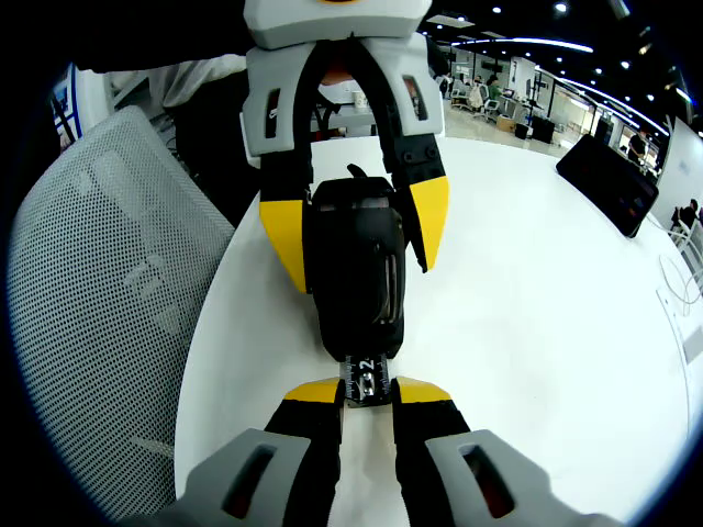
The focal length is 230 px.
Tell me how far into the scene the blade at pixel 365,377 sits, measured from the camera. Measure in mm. 115 mm
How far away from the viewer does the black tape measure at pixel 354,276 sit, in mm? 96 mm
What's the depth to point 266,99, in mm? 82 mm
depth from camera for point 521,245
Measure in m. 0.190 m
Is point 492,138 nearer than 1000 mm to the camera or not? no
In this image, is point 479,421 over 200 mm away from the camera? no
